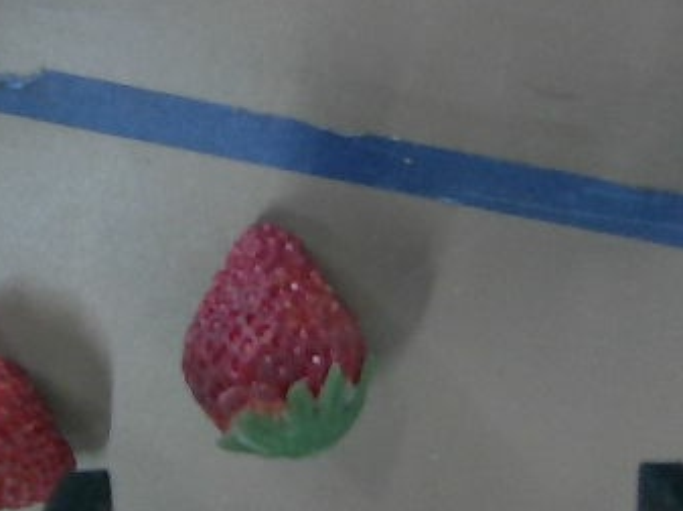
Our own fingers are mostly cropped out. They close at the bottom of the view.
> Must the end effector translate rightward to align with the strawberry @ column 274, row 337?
no
